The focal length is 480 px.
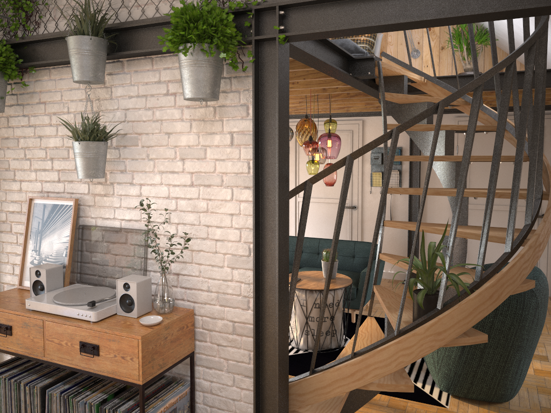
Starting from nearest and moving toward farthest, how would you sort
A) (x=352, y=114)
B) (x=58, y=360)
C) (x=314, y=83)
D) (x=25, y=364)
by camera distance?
(x=58, y=360), (x=25, y=364), (x=314, y=83), (x=352, y=114)

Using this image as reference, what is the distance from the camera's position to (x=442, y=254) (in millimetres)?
2436

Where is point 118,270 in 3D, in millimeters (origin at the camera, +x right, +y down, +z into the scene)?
(-920, 493, 2796)

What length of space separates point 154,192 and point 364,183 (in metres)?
4.74

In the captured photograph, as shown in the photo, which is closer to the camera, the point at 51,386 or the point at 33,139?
the point at 51,386

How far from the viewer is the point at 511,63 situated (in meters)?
2.46

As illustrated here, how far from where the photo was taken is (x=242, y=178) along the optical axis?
2451mm

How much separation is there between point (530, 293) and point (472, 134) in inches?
60.1

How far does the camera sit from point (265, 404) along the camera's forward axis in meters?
2.43

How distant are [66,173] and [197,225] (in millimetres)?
998

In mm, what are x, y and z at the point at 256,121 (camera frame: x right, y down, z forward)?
(-90, -313, 2317)

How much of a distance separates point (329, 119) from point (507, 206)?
122 inches

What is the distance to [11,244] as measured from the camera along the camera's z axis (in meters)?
3.22

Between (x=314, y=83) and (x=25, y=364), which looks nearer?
(x=25, y=364)

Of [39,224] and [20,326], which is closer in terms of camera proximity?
[20,326]

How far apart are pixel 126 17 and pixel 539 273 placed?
3257 mm

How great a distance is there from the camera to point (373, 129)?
689cm

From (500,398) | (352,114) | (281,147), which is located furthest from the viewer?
(352,114)

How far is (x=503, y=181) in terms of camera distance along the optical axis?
20.4 ft

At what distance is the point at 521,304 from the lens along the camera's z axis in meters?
3.23

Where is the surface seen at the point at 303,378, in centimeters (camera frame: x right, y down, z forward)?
(15, 102, 253)

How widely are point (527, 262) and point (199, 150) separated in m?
1.83

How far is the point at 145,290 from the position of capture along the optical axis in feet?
8.19
